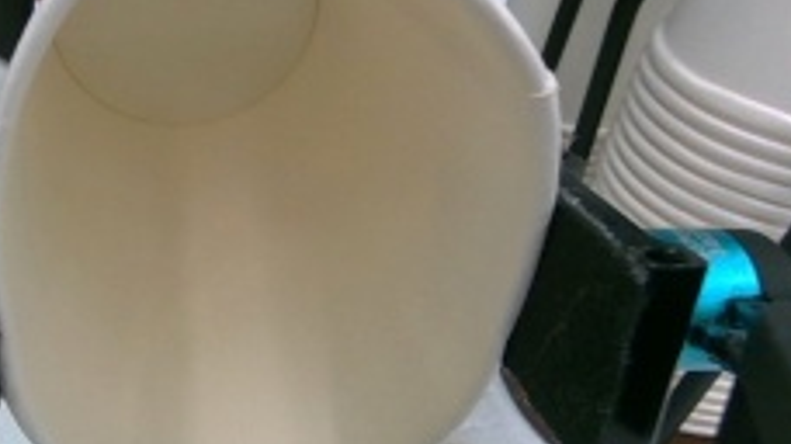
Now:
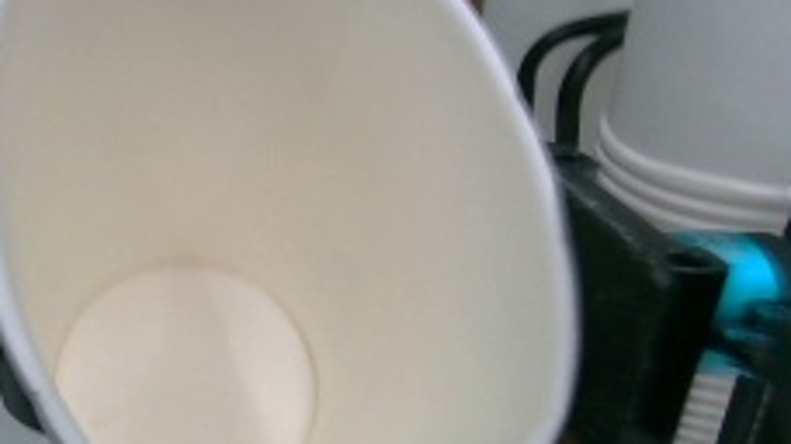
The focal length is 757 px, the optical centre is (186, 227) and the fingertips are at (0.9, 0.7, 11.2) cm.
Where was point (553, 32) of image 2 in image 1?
out of view
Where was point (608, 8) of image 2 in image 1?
out of view
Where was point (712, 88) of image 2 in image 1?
out of view
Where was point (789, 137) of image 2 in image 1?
out of view
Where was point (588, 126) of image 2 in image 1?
[639, 36]
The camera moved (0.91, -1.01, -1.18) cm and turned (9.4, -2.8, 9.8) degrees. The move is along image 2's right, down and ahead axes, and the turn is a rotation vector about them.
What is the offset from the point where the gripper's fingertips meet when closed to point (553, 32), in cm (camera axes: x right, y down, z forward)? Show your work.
Same point in image 1: out of view, so can't triangulate
Depth by eye ≈ 23.4 cm
Right of the camera = (x - centre x) × depth / focal length = (553 - 186) × 23.4 / 757 = 11.3 cm
Down from the camera = (y - centre y) × depth / focal length = (32 - 227) × 23.4 / 757 = -6.0 cm
Offset = (right, down, depth) - fingertips = (11.3, -6.0, 23.4) - (0.9, 0.7, 11.2) = (10.4, -6.7, 12.2) cm
Would the fingertips close on that exact spot? no
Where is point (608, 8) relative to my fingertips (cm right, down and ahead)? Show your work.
Same point in image 1: out of view, so can't triangulate
Depth by eye ≈ 24.1 cm
Right of the camera ≈ 13.6 cm
Down from the camera ≈ -7.1 cm
Offset = (right, down, depth) - fingertips = (13.6, -7.1, 24.1) - (0.9, 0.7, 11.2) = (12.7, -7.8, 12.9) cm
Would the fingertips close on that exact spot? no
